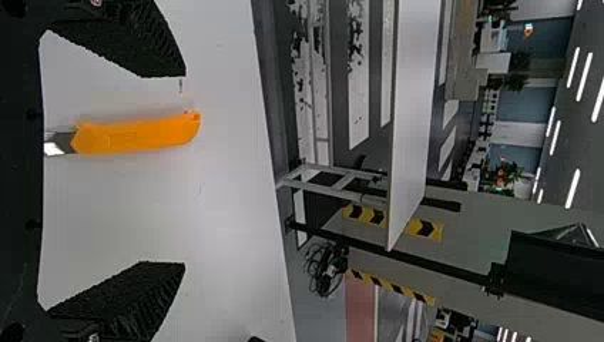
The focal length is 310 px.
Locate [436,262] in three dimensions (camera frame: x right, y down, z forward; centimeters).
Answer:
(65.2, 45.3, 149.2)

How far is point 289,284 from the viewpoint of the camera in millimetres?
2100

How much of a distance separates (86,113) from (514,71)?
516.75 inches

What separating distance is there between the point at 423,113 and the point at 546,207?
1687mm

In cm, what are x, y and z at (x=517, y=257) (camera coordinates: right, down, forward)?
(96.6, 39.3, 137.1)

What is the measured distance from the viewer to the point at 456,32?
5.44 m

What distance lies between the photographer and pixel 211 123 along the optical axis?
39.4 centimetres

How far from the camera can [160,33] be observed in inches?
7.01

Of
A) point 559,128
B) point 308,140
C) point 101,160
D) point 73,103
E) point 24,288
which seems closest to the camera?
point 24,288

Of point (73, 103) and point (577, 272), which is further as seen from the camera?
point (577, 272)

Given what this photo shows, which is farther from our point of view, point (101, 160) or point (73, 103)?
point (101, 160)

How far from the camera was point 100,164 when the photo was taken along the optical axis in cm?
29.1

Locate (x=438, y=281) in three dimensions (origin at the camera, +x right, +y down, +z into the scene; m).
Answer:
(1.041, 0.859, 2.356)

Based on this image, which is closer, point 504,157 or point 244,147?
point 244,147

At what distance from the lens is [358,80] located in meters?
2.48

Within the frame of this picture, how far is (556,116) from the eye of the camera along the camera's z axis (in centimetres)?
947.9

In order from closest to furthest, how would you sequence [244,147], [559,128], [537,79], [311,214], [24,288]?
[24,288], [244,147], [311,214], [559,128], [537,79]

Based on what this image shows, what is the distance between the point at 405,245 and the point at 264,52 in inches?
69.52

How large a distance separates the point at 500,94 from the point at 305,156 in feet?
38.08

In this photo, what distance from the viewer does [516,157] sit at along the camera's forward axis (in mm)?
10604

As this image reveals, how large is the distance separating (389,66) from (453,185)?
133.3 cm

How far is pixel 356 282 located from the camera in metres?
3.27

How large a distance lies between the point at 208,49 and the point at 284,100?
1379 mm
